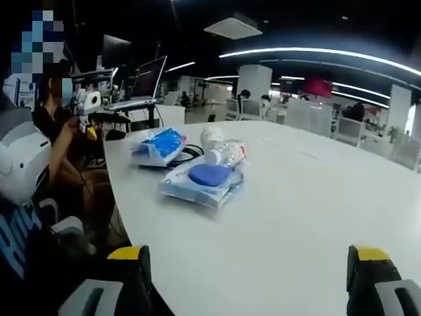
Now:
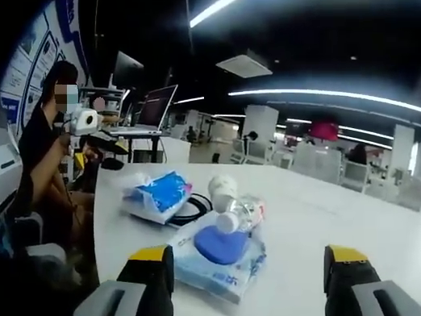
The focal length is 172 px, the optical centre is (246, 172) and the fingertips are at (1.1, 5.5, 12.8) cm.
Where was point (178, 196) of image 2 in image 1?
[175, 146]
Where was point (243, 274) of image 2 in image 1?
[222, 189]
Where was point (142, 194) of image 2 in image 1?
[147, 147]
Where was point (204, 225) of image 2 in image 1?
[196, 163]
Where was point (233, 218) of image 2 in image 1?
[217, 153]
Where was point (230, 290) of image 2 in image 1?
[210, 197]
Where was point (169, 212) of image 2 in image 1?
[169, 157]
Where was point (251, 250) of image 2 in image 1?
[233, 178]
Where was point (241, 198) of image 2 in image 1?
[225, 141]
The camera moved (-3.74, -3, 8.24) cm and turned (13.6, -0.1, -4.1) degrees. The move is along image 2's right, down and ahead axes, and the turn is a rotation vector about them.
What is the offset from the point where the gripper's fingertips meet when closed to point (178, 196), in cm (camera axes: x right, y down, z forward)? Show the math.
In image 1: (175, 146)
Lens distortion: too large to triangulate
Depth ≈ 31.4 cm
Right of the camera ≈ -13.2 cm
Down from the camera ≈ 4.6 cm
Offset = (right, down, depth) - fingertips = (-13.2, 4.6, 31.4) - (1.1, 5.5, 12.8) = (-14.3, -0.9, 18.6) cm
If I closed now, would that point be between the fingertips? no
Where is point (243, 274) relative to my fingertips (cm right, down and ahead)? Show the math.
In image 1: (222, 189)
Lens distortion: too large to triangulate
Depth ≈ 17.2 cm
Right of the camera ≈ -0.3 cm
Down from the camera ≈ 11.7 cm
Offset = (right, down, depth) - fingertips = (-0.3, 11.7, 17.2) - (1.1, 5.5, 12.8) = (-1.4, 6.2, 4.4) cm
If I closed now, would that point be between the fingertips? no
